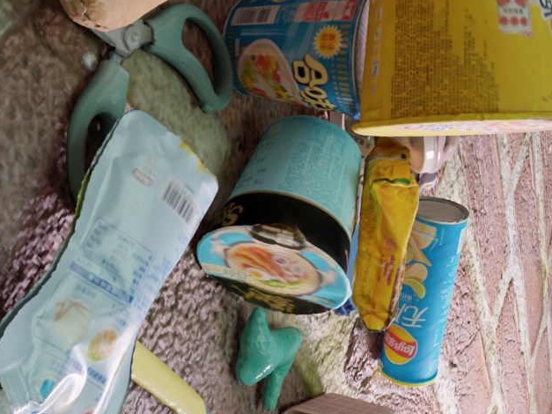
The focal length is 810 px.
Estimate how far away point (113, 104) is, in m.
0.48
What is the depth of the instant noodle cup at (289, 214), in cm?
59.3
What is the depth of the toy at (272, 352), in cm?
67.3
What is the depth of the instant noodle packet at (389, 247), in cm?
63.3
